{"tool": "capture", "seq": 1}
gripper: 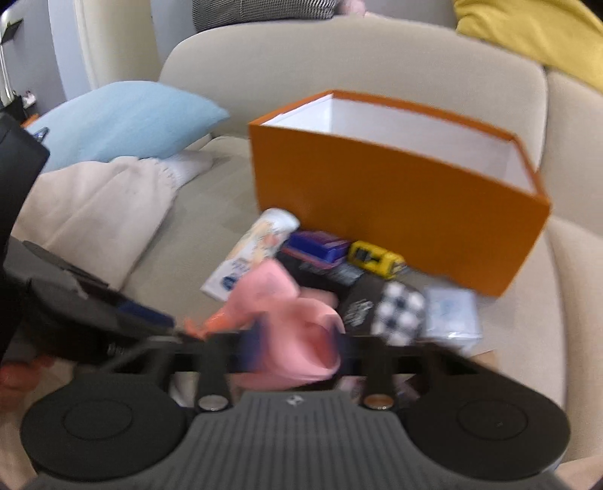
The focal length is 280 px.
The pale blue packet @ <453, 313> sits 191mm from the camera.
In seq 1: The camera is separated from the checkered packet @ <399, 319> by 195mm.
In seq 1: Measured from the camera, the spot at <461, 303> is 196mm away.
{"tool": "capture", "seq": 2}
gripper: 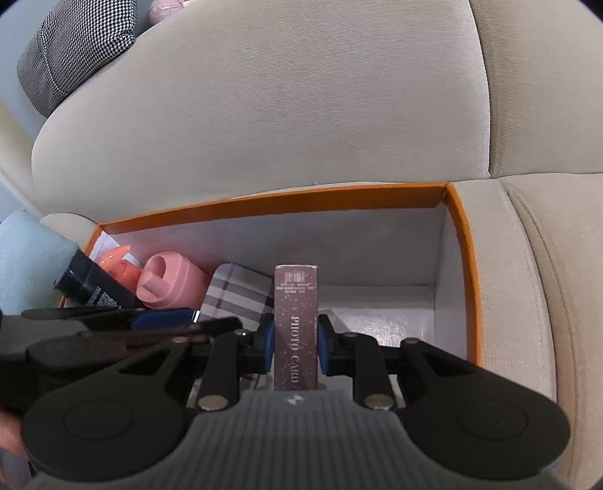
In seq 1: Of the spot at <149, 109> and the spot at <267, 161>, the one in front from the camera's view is the spot at <267, 161>.
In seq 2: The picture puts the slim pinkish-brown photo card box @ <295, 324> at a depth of 126mm.
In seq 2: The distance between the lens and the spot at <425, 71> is 206mm.
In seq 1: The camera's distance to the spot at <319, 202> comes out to 280mm.
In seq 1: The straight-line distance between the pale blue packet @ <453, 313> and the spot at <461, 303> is 13mm.
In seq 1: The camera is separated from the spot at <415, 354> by 81mm.
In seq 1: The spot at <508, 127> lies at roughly 364mm from the camera.
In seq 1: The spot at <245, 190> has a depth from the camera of 399mm.
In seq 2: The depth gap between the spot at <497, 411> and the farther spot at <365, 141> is 221mm.
